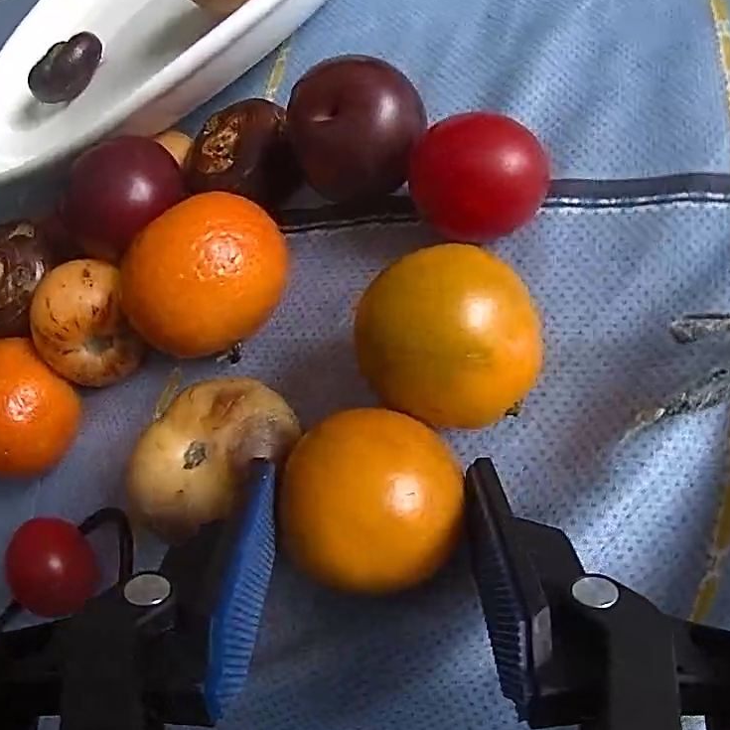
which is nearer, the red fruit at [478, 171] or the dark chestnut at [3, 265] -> The red fruit
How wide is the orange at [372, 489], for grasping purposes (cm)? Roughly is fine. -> 4 cm
